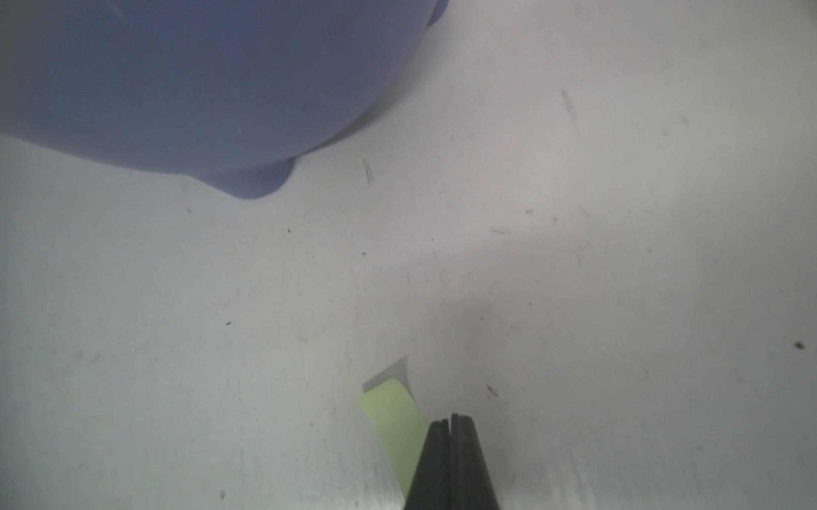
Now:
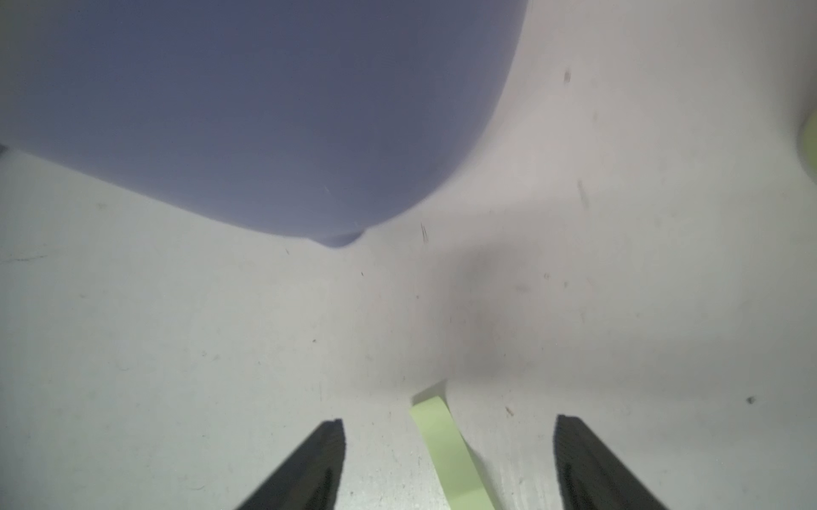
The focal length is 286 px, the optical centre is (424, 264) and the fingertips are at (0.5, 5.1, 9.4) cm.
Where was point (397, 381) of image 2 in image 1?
[341, 365]
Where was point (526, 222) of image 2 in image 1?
[499, 146]
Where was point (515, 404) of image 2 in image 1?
[498, 381]
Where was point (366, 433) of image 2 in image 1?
[303, 438]
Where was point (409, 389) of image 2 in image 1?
[359, 375]
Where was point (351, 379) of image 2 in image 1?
[280, 369]
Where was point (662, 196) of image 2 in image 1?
[673, 95]
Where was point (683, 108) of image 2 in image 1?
out of view
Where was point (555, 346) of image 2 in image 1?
[547, 299]
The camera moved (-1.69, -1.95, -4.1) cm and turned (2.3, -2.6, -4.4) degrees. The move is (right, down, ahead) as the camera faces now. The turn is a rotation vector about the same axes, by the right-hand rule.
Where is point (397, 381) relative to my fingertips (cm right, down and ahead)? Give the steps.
Same point in image 1: (341, 365)
Lens distortion: small
With the camera's turn undone = (341, 365) rotated by (-2.3, 2.6, 4.4) degrees = (346, 370)
Shift in x = 346 - 397 = -51 px
Pixels from centre = 346 - 424 = -78 px
Depth = (focal length * move right - pixels from centre * move ahead) / shift = (286 * (-1.69) - (-78) * (-4.1)) / (-51) = (-483.34 - 319.8) / (-51) = -803.14 / (-51) = 15.7 cm
Right of the camera ≈ -1.5 cm
Down from the camera ≈ 6.0 cm
Offset = (right, down, depth) - fingertips = (-1.5, 6.0, 15.7) - (0.5, 5.1, 9.4) = (-2.0, 0.9, 6.3) cm
Would closing now pinch that exact spot? no
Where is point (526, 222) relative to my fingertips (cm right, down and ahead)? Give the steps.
Same point in image 1: (499, 146)
Lens distortion: small
With the camera's turn undone = (499, 146) rotated by (-2.3, 2.6, 4.4) degrees = (520, 164)
Shift in y = 164 - 222 = -58 px
Pixels from centre = 164 - 264 = -100 px
Depth = (focal length * move down - pixels from centre * move ahead) / shift = (286 * (-1.95) - (-100) * (-4.1)) / (-58) = (-557.7 - 410) / (-58) = -967.7 / (-58) = 16.7 cm
Right of the camera ≈ 5.9 cm
Down from the camera ≈ -2.3 cm
Offset = (right, down, depth) - fingertips = (5.9, -2.3, 16.7) - (0.5, 5.1, 9.4) = (5.4, -7.4, 7.3) cm
Would closing now pinch that exact spot? no
